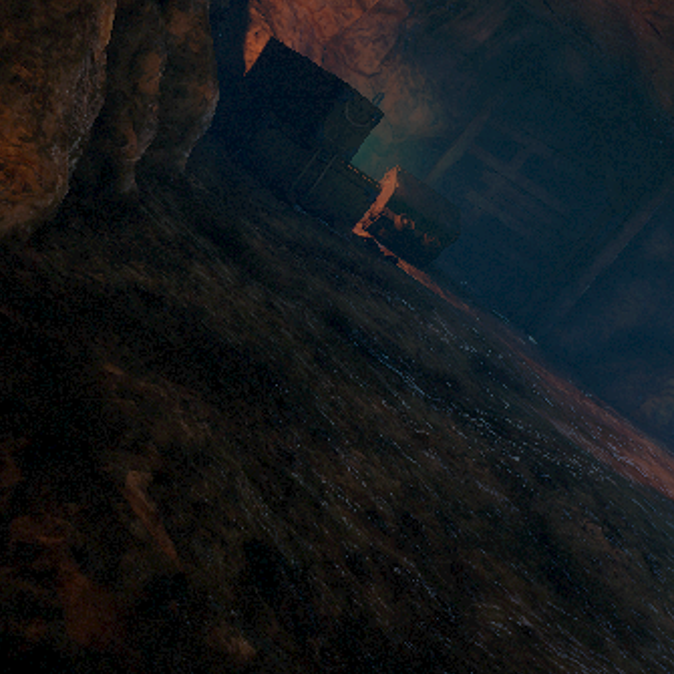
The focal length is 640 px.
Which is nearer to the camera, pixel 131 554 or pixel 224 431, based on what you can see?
pixel 131 554

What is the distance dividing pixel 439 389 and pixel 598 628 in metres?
2.27

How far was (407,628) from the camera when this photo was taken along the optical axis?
7.89ft

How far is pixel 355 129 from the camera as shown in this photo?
9.05 m

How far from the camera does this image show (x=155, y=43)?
3.97 m

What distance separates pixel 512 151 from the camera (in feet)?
49.6

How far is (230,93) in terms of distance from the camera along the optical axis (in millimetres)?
9342

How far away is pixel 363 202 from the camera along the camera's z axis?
9.41 m

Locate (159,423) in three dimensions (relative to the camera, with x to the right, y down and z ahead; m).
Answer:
(-0.60, 0.28, 2.18)

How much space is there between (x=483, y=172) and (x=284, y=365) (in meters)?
11.4

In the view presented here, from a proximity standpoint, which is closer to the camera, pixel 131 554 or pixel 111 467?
pixel 131 554

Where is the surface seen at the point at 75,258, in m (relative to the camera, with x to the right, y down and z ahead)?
(-1.18, -0.35, 2.76)

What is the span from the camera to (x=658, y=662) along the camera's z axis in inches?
143

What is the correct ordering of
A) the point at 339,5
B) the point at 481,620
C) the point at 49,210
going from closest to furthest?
the point at 49,210 → the point at 481,620 → the point at 339,5

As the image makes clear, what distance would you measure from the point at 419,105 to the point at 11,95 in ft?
42.1

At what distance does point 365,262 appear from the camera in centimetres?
785

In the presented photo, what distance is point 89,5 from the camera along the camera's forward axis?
247 cm

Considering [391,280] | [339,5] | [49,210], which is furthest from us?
[339,5]

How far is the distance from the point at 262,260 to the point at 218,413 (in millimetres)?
2556

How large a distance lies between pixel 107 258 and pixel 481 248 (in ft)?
43.1

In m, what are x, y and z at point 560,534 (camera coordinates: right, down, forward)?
(1.24, 1.09, 4.27)

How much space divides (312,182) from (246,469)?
725cm

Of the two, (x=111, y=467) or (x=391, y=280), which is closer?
(x=111, y=467)
